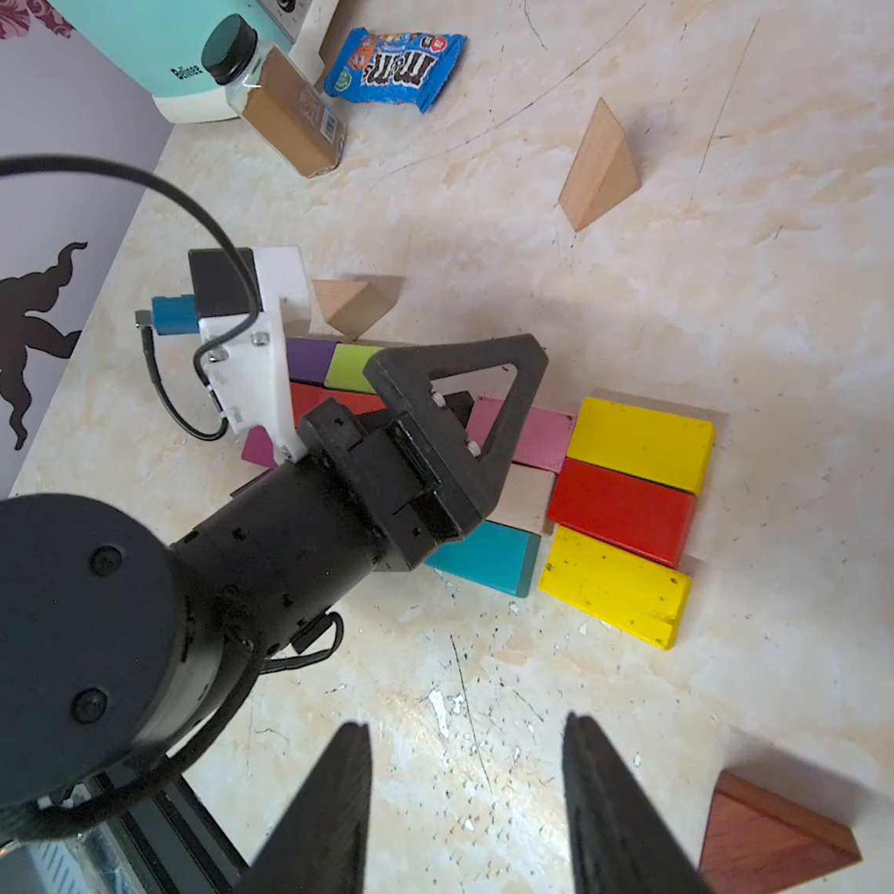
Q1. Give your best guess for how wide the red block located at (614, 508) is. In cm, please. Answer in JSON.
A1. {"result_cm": 3}

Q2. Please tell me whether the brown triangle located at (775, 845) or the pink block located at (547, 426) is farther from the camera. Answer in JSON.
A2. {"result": "pink block"}

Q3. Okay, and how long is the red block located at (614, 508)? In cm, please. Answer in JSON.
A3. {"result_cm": 6}

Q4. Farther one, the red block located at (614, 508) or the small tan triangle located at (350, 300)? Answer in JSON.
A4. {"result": "small tan triangle"}

